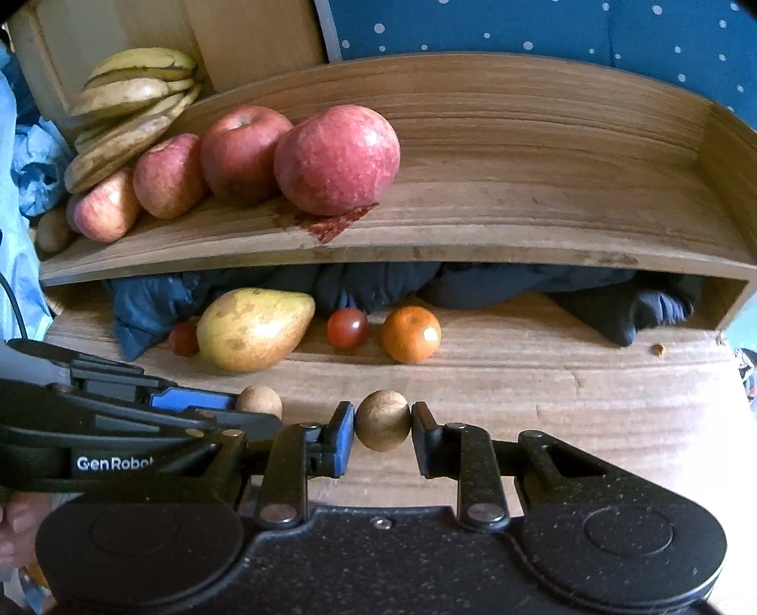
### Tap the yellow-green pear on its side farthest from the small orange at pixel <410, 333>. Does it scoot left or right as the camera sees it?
right

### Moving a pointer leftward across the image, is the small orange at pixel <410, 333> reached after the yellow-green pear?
no

